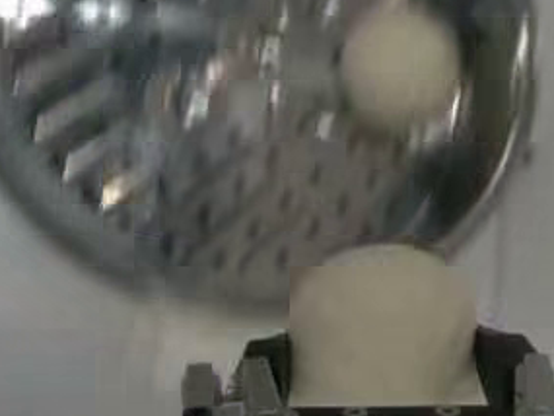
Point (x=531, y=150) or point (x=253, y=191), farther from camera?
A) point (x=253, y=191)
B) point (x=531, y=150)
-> B
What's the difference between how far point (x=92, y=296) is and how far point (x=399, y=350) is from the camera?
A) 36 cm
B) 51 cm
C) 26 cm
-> C
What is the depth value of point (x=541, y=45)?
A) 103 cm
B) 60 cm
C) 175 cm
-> B
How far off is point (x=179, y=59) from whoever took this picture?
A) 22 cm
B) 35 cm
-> B
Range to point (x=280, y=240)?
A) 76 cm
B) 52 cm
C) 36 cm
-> C
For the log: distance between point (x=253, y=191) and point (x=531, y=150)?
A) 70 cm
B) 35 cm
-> B
